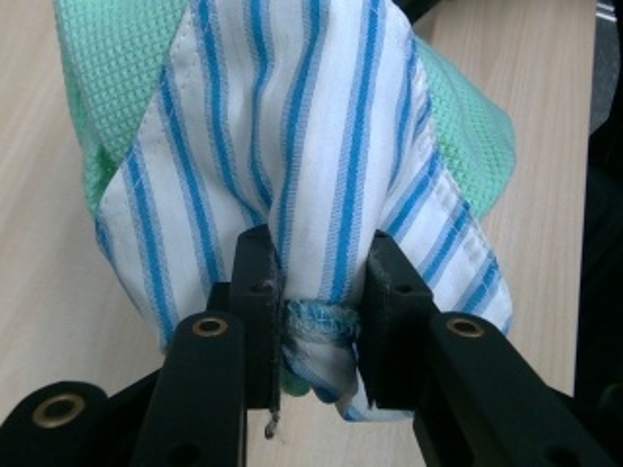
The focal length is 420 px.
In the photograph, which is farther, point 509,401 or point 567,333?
point 567,333

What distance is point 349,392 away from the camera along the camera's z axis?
0.090 m

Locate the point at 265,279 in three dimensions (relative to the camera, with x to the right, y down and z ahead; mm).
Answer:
(-9, 9, 79)

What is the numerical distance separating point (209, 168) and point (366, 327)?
0.051 meters

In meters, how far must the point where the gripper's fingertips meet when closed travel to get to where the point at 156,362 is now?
0.113

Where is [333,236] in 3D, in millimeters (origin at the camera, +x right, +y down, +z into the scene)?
(4, 1, 85)

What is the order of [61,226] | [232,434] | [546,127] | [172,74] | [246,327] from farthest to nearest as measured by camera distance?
[546,127], [61,226], [172,74], [246,327], [232,434]

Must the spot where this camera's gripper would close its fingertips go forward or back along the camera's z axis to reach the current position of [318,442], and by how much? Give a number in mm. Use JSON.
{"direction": "forward", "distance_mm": 77}

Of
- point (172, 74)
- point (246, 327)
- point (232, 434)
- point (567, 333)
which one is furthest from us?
point (567, 333)

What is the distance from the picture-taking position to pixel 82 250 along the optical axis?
0.193 metres

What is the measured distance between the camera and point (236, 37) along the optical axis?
3.62 inches

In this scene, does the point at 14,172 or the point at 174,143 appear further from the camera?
the point at 14,172

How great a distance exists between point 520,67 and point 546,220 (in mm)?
98

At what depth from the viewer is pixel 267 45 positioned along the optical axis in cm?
9.0

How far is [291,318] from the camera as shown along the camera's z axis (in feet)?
0.283

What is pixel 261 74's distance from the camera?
9.2 centimetres

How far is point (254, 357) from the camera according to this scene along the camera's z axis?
76mm

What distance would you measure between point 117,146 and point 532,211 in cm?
22.0

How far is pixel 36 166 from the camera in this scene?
19.9 centimetres

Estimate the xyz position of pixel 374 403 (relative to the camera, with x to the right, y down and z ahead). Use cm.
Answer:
(1.2, 3.3, 8.2)

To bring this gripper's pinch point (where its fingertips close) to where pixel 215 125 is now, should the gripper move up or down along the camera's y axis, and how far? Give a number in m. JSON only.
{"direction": "up", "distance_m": 0.032}

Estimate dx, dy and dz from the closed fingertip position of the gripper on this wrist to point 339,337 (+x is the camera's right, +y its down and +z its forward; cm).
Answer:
(0.6, 1.4, -2.7)

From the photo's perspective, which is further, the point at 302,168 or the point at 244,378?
the point at 302,168

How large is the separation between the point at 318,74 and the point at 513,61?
23.1 centimetres

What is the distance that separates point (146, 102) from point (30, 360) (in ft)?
0.474

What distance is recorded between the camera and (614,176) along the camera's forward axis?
378 mm
